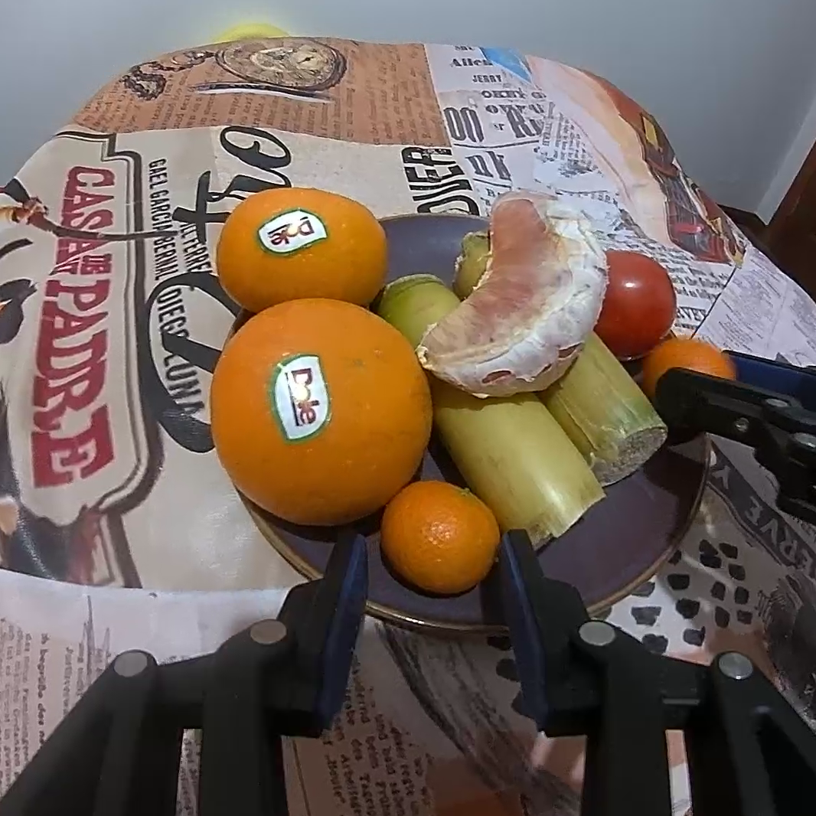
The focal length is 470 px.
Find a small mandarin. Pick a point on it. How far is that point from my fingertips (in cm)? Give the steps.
Where the fingertips would meet: at (435, 547), depth ~ 13.1 cm
Small mandarin: at (439, 535), depth ~ 12.1 cm
Ahead = object depth - fingertip depth = 12.1 - 13.1 = -1.0 cm
Right of the fingertips ~ 0.1 cm
Down from the fingertips ~ -0.6 cm
Straight-line distance = sqrt(ahead**2 + right**2 + down**2) = sqrt((-1.0)**2 + 0.1**2 + (-0.6)**2) = 1.2 cm
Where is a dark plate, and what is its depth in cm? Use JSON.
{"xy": [652, 535], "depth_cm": 14.9}
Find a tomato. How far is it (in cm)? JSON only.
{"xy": [638, 303], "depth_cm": 16.7}
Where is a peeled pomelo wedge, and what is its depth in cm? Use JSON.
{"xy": [523, 313], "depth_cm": 13.4}
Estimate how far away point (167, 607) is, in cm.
12.4
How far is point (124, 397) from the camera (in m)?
0.155
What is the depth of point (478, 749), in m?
0.112
